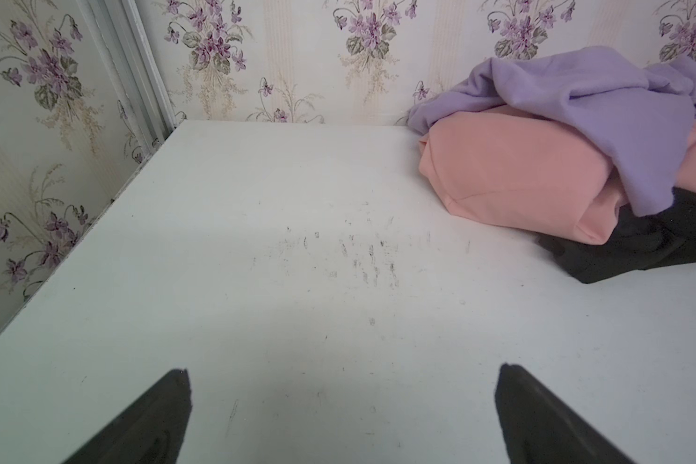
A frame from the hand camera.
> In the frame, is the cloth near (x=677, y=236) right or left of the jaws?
right
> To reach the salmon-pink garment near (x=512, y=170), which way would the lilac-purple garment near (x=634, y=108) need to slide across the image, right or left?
left
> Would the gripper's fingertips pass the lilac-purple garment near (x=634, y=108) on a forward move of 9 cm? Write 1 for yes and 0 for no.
0
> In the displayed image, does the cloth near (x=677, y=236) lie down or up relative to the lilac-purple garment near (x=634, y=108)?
down
